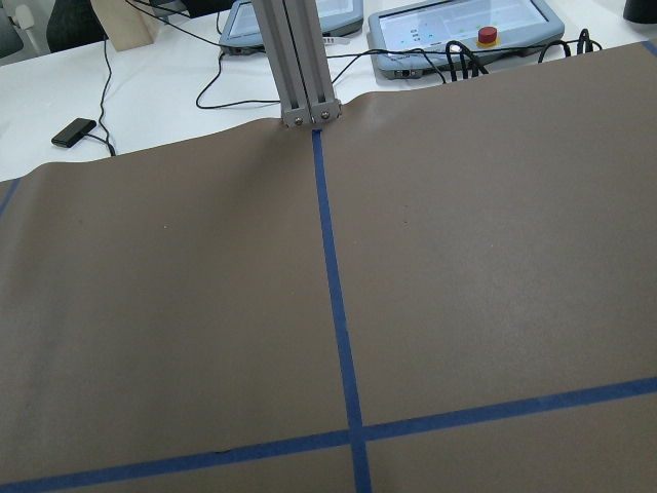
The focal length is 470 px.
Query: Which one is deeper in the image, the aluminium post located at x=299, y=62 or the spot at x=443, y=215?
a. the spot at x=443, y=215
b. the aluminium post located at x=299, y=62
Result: b
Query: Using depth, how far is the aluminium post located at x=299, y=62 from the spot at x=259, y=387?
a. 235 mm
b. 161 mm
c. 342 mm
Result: c
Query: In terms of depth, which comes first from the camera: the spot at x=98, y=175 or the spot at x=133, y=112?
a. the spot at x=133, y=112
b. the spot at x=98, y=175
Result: b
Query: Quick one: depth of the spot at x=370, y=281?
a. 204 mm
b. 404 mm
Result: b
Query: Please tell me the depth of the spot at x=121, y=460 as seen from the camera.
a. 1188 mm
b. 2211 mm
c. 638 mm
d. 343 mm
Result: d
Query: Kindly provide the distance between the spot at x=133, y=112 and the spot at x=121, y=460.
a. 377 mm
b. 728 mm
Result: b
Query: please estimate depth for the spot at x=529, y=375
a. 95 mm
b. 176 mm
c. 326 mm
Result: c
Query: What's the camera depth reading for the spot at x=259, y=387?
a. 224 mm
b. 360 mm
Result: b
